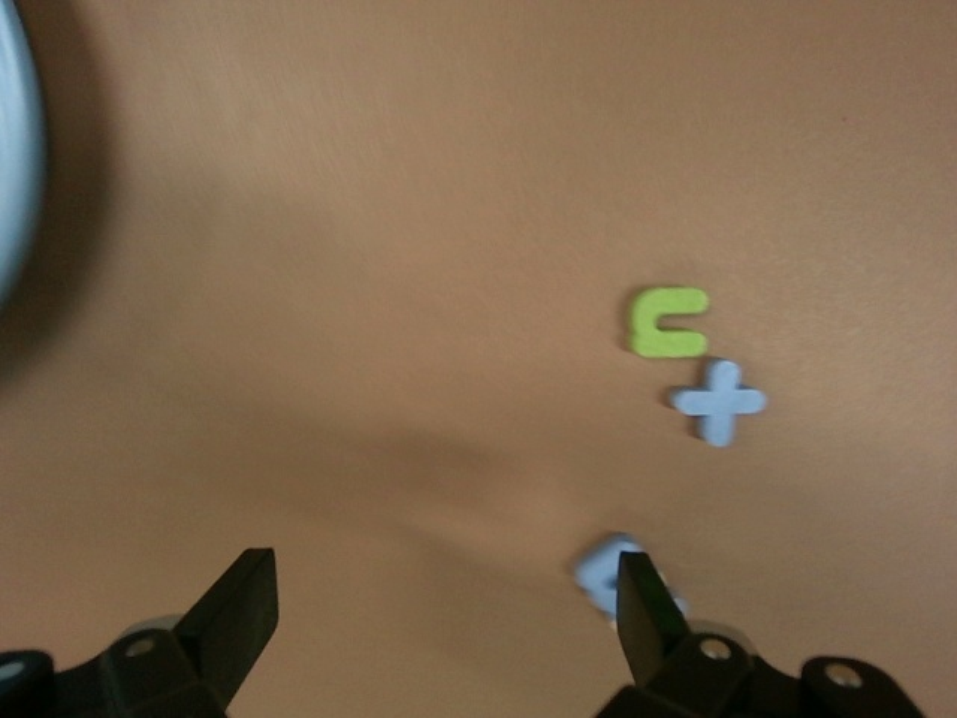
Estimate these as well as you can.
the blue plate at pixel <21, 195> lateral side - Left
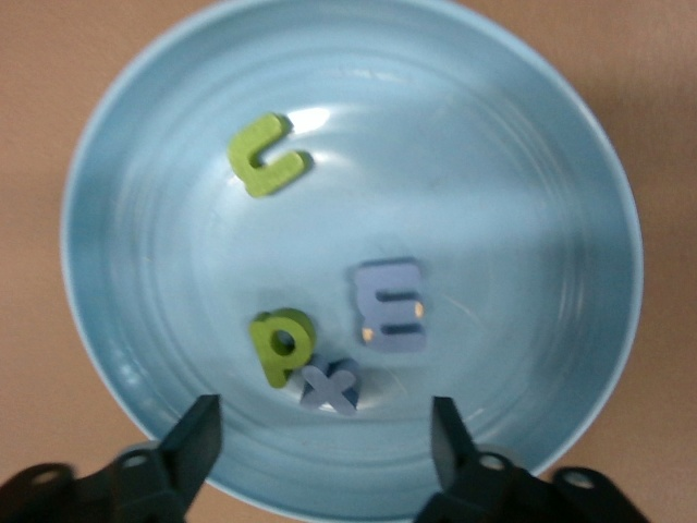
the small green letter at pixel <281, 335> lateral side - Left
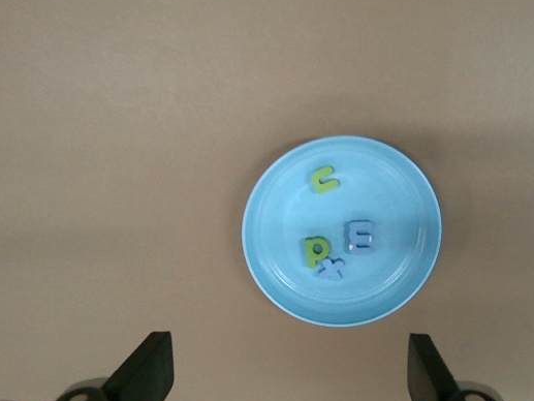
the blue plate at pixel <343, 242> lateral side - Right
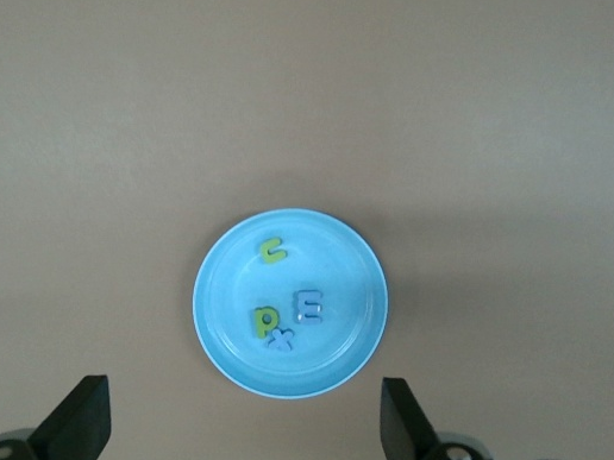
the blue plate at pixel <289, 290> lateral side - Right
